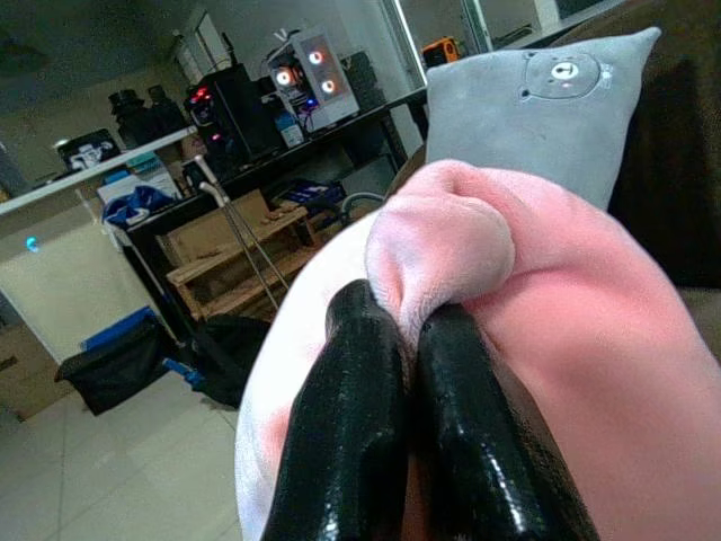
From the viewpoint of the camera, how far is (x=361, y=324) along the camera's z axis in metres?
0.074

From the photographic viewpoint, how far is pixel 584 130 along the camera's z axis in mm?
477

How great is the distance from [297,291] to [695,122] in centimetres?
55.1

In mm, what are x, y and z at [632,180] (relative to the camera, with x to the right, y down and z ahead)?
(330, -104, 554)

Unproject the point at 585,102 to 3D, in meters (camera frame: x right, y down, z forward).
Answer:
(0.236, -0.173, 0.481)

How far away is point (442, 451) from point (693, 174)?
0.587 metres

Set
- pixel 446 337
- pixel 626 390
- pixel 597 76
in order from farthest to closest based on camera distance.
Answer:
pixel 597 76
pixel 626 390
pixel 446 337

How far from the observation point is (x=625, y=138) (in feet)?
1.803

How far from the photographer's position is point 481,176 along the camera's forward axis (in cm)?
10.6

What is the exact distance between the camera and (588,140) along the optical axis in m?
0.477

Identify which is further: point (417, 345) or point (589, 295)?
point (589, 295)

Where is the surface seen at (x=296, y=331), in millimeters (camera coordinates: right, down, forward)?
(-17, 18, 125)

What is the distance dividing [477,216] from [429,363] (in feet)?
0.105

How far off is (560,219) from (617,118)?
45.8 centimetres

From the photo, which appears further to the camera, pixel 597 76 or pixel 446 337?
pixel 597 76

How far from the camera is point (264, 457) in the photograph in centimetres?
10.8

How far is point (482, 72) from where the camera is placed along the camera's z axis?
0.544m

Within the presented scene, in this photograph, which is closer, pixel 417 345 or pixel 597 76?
pixel 417 345

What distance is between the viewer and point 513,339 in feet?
0.334

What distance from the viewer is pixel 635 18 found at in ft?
1.829

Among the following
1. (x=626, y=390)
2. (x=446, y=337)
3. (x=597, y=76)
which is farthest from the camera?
(x=597, y=76)

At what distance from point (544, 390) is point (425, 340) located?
3.9 centimetres

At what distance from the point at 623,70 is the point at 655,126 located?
0.089m
